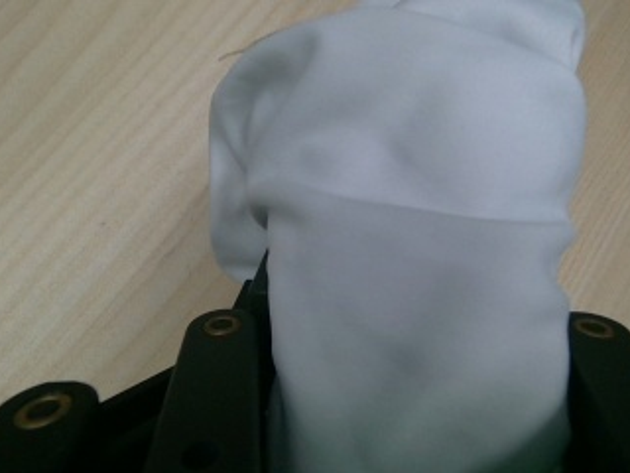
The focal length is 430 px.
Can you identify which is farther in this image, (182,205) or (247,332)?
(182,205)

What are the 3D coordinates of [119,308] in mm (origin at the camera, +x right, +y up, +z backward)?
(-65, -24, -148)

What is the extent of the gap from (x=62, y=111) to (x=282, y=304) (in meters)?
0.136

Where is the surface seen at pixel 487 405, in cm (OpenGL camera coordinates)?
(2.5, -2.5, -6.1)

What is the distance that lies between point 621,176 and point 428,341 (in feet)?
0.512

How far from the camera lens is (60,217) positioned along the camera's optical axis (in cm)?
15.3

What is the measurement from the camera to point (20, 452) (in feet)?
0.181

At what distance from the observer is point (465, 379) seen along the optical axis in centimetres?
6.1

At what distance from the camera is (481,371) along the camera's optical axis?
6.1 cm

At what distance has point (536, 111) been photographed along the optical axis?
63mm

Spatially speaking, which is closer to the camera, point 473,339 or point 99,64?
point 473,339

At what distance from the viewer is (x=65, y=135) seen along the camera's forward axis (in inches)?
6.25

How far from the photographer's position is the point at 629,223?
0.163 metres

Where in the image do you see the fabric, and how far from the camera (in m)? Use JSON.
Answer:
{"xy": [410, 245], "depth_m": 0.064}

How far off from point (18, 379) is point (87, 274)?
0.124ft

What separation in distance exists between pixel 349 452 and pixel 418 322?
23 mm

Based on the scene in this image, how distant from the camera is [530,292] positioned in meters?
0.063

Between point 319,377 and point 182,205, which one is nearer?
point 319,377
